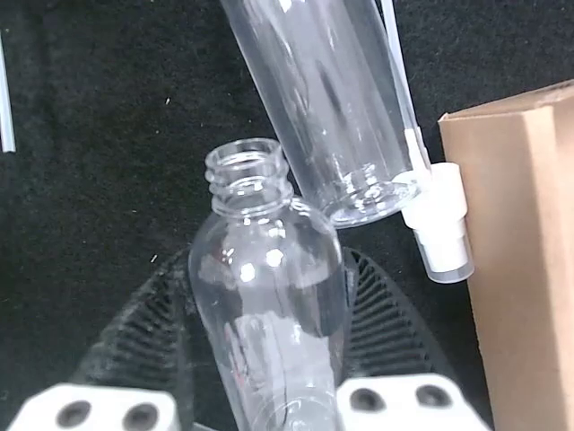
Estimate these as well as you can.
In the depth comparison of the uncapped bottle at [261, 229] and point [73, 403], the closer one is point [73, 403].
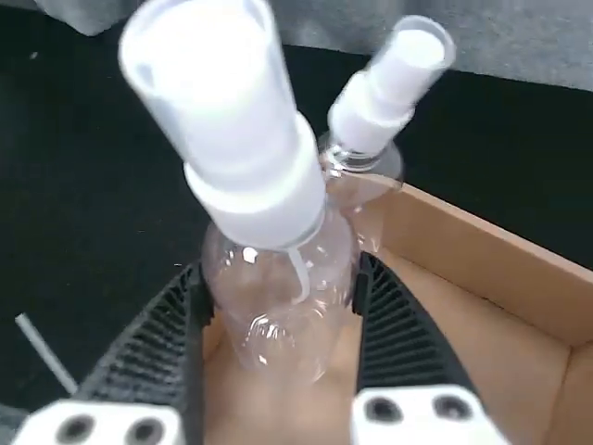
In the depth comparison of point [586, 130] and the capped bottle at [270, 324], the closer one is the capped bottle at [270, 324].
